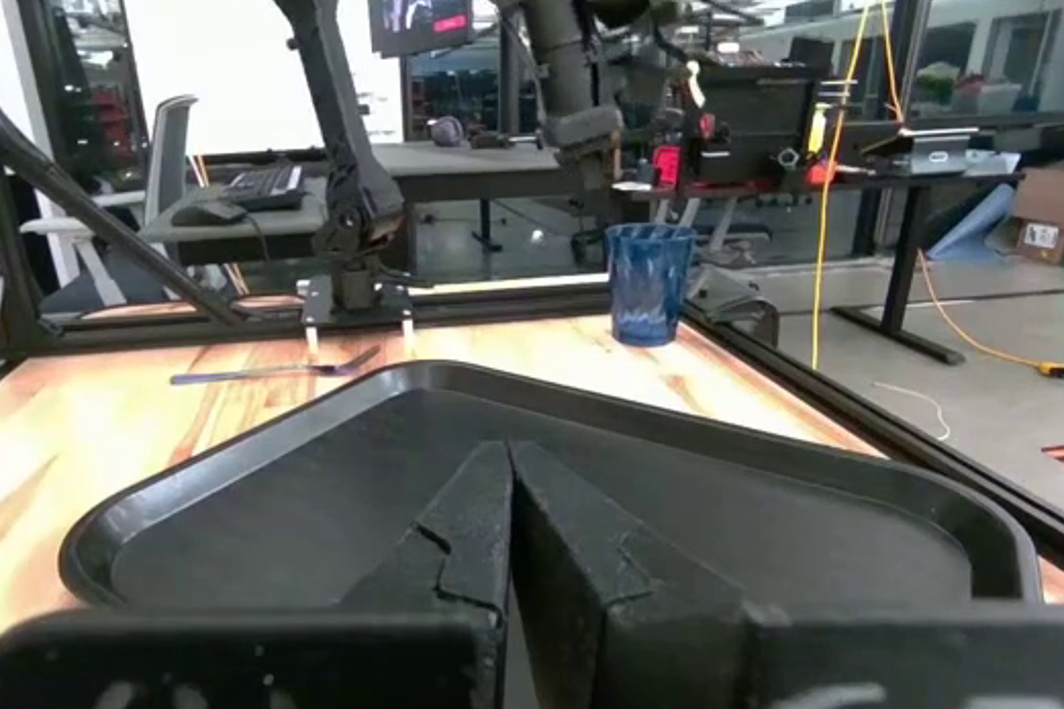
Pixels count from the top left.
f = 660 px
How far into the scene is the cup @ x=648, y=244, counting from the camera (mm)?
645
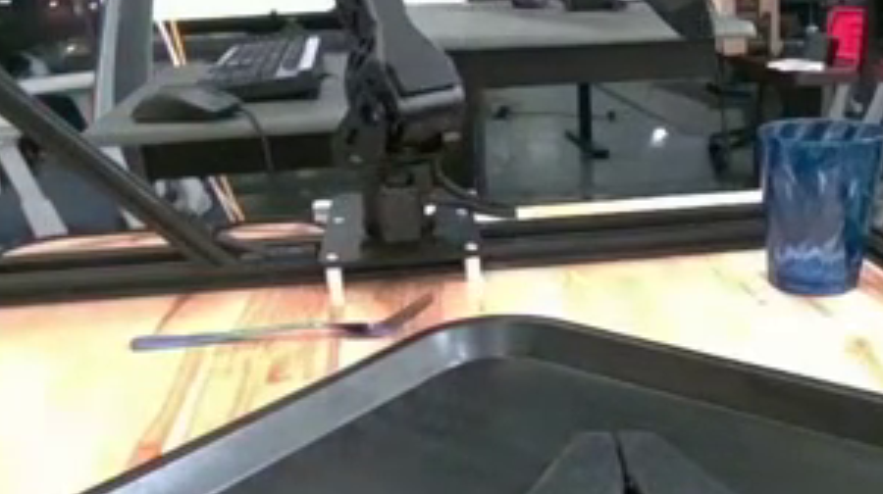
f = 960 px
How far into the scene is the cup @ x=819, y=148, counting from the camera (mm)?
656
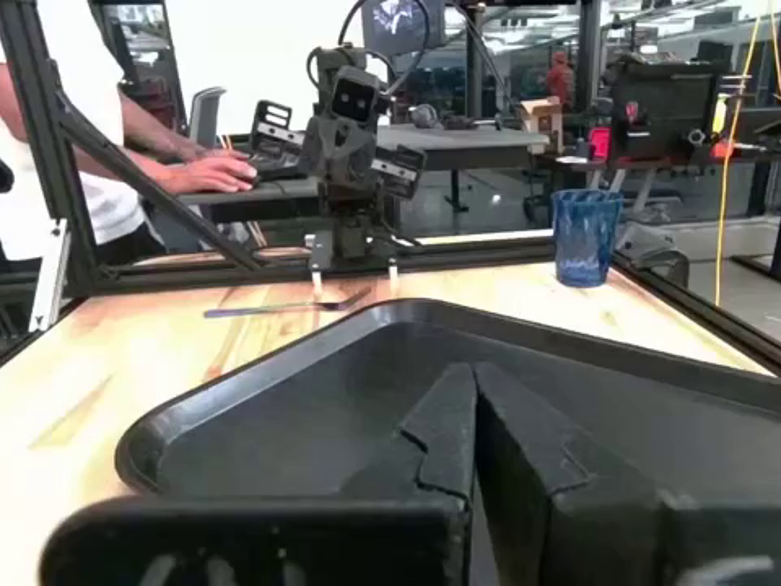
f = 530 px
How far into the scene is the cup @ x=588, y=209, counting from the camera (mm)?
657
